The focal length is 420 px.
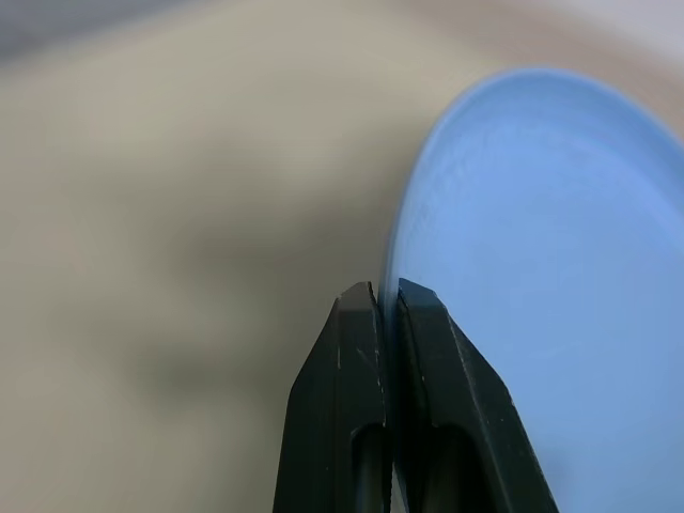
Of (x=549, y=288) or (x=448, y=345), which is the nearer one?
(x=448, y=345)

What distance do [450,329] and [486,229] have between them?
0.068 m

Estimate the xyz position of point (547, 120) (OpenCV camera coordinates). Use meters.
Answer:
(0.075, -0.050, 0.155)

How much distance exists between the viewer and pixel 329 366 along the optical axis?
6.9cm

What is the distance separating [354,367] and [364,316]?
1.1cm

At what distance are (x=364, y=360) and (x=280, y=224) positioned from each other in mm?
106

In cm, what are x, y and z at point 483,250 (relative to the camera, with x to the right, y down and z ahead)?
(4.3, -0.2, 13.0)

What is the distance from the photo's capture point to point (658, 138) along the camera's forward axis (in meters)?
0.174

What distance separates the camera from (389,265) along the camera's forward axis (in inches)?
3.64

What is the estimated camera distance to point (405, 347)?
7.4 centimetres

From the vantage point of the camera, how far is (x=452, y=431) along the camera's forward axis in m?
0.061

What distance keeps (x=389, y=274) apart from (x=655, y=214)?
15.4 cm

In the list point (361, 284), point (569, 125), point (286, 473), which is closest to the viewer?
point (286, 473)

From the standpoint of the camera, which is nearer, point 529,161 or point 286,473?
point 286,473

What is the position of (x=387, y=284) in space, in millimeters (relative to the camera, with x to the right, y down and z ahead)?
(9, 6, 88)

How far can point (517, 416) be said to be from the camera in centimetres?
6.3

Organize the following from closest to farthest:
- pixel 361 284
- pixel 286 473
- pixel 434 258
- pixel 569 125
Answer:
pixel 286 473
pixel 361 284
pixel 434 258
pixel 569 125

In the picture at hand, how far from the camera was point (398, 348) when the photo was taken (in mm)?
79

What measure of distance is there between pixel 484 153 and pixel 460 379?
9.6cm

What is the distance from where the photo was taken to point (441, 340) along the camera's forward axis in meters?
0.071

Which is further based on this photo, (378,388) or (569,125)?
(569,125)

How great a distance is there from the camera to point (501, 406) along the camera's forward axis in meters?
0.063

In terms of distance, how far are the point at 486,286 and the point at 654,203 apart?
0.110 metres
